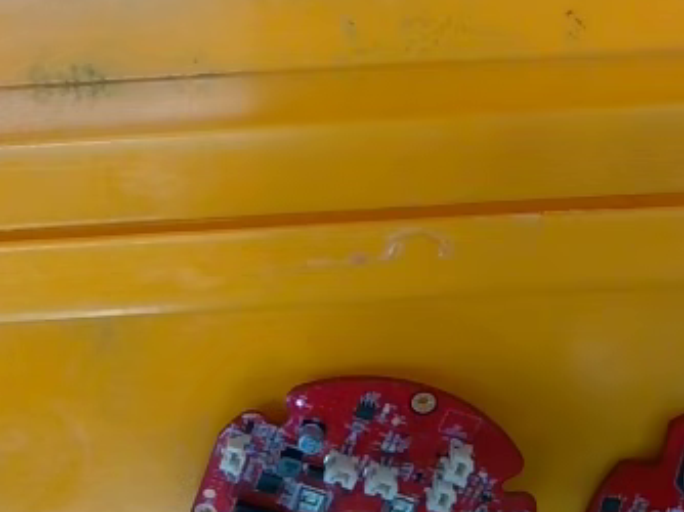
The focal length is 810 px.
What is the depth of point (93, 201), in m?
0.14
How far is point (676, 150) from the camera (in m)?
0.14
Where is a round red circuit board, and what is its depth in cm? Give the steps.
Position in the image: (392, 453)
Edges: (195, 503), (533, 503)
Apparent span = 533 - 195 = 338 px
Physical span ≈ 9.5 cm
Distance from the camera = focal length * physical span / apparent span = 810 * 9.5 / 338 = 22.8 cm
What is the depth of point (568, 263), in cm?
14.4
